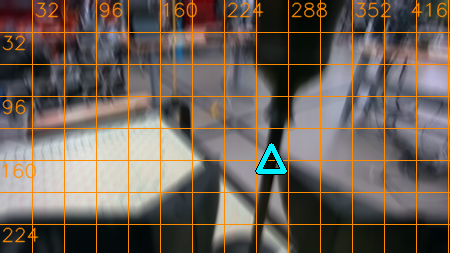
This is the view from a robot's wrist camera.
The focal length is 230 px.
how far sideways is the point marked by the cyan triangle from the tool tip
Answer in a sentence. Laterally, the point marked by the cyan triangle lies away from the gripper tips by 0.008 metres to the right.
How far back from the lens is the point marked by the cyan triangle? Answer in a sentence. The point marked by the cyan triangle lies at roughly 0.091 metres from the camera.
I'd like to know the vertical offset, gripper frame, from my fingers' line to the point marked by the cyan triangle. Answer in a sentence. The gripper-frame vertical offset from the gripper line to the point marked by the cyan triangle comes out to 0.012 metres up.
